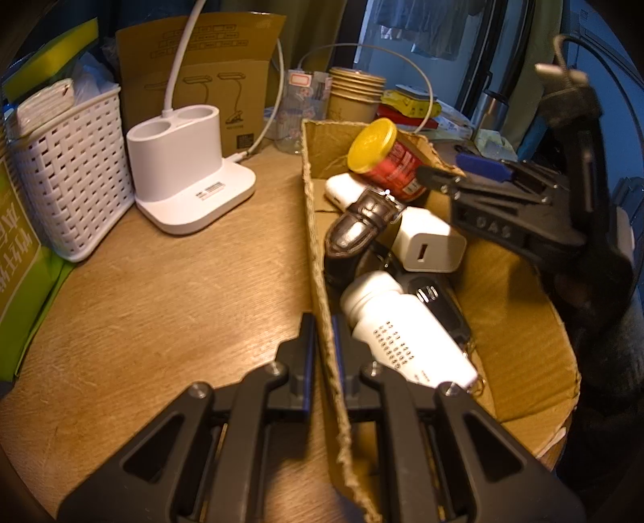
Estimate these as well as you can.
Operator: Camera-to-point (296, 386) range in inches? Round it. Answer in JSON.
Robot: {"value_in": 3}
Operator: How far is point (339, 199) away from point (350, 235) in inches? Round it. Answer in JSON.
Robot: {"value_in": 4}
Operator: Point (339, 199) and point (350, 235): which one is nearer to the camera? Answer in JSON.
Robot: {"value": "point (350, 235)"}
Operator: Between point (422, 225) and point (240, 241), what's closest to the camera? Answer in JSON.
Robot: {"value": "point (422, 225)"}
